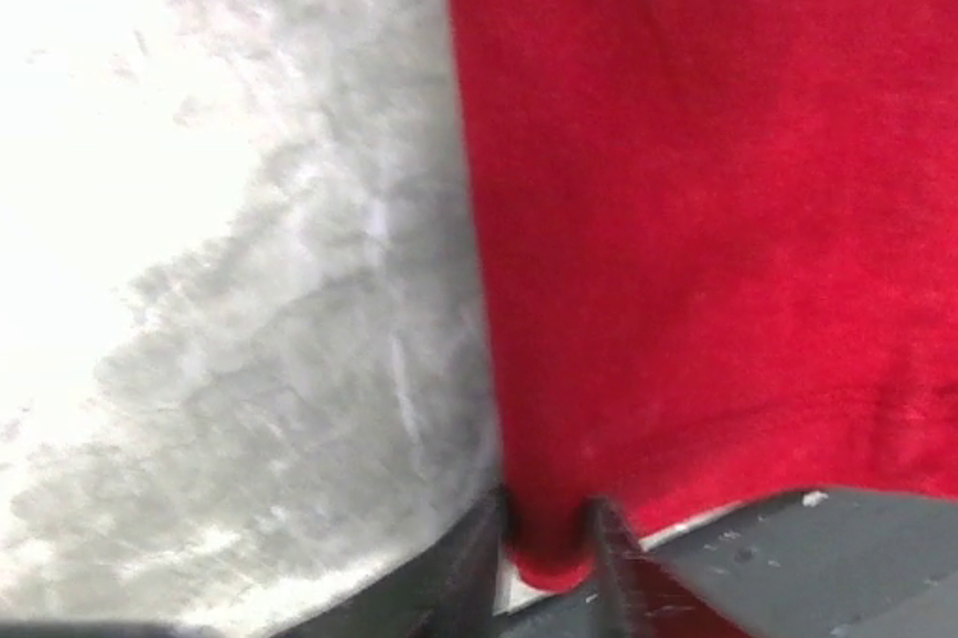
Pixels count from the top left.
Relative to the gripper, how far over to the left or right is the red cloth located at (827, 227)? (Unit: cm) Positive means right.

+5.4

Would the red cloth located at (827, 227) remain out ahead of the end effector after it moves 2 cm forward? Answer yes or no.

Yes

